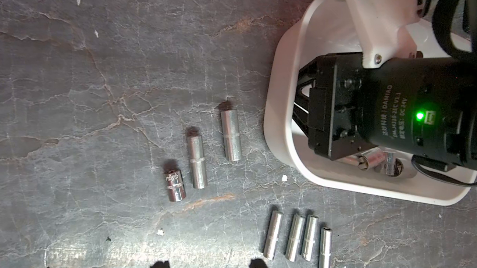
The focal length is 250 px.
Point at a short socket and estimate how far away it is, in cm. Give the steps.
Pixel: (175, 184)
Edges: (172, 170), (178, 201)
Apparent size = √((178 - 172)² + (201 - 170)²) = 32 px
Physical size ≈ 2.9 cm
Depth = focal length · physical size / apparent size = 250 · 2.9 / 32 = 22.7 cm
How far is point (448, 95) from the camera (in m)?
0.133
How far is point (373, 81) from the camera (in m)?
0.167
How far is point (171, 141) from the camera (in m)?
0.242
